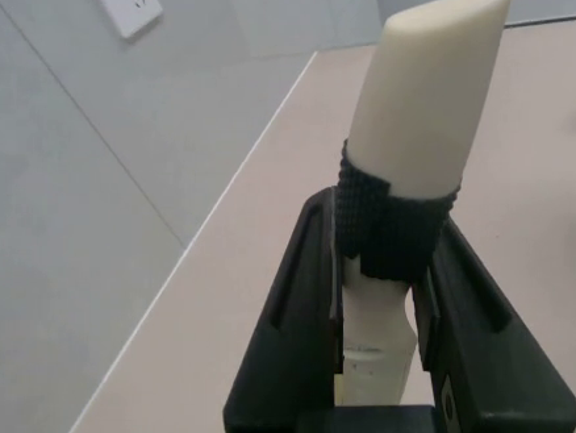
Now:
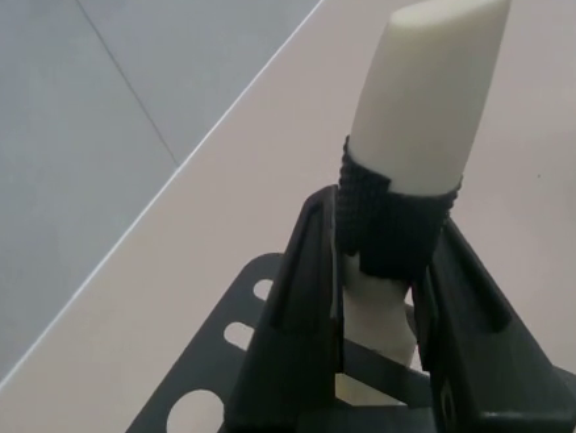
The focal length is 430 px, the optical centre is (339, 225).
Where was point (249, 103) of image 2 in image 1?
[241, 180]
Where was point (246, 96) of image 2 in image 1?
[238, 174]
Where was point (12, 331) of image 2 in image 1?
[52, 416]
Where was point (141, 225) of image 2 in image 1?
[155, 305]
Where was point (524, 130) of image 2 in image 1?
[483, 191]
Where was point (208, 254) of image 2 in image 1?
[218, 328]
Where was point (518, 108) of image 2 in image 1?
[478, 170]
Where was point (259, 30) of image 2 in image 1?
[246, 115]
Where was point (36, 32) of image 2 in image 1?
[62, 159]
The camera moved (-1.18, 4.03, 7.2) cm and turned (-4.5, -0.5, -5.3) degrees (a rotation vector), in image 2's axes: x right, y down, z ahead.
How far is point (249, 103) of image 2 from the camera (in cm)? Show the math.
Match in image 1: (241, 180)
Lens distortion: small
Without the rotation = (241, 180) rotated by (4.5, 0.5, 5.3) degrees = (250, 137)
Shift in y = 137 − 103 = 34 px
Pixels from centre = 137 − 225 = -88 px
Depth = (focal length × move down − pixels from centre × move ahead) ÷ shift = (430 × 4.03 − (-88) × 7.2) ÷ 34 = (1732.9 − (-633.6)) ÷ 34 = 2366.5 ÷ 34 = 69.6 cm
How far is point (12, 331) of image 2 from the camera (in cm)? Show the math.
Match in image 1: (52, 416)
Lens distortion: small
Without the rotation = (52, 416) rotated by (4.5, 0.5, 5.3) degrees = (51, 350)
Shift in x = 51 − 12 = 39 px
Pixels from centre = 51 − 339 = -288 px
Depth = (focal length × move right − pixels from centre × move ahead) ÷ shift = (430 × (-1.18) − (-288) × 7.2) ÷ 39 = (-507.4 − (-2073.6)) ÷ 39 = 1566.2 ÷ 39 = 40.2 cm
